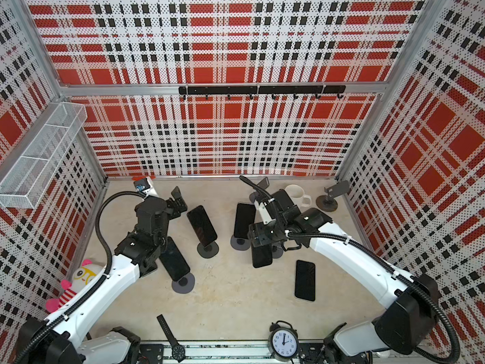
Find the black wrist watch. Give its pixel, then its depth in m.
(178, 351), 0.756 m
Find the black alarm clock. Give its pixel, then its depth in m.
(283, 341), 0.755 m
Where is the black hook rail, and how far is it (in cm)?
(316, 90), 89.6 cm
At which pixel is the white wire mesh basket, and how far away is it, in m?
(23, 186), 0.694 m
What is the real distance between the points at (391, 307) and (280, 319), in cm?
45.7
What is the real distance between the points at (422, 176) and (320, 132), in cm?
41.7
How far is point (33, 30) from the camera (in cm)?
76.1
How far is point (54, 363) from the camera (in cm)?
38.4
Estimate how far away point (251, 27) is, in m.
0.778
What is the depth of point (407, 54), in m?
0.807
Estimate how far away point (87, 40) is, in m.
0.803
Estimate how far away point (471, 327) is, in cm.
64.8
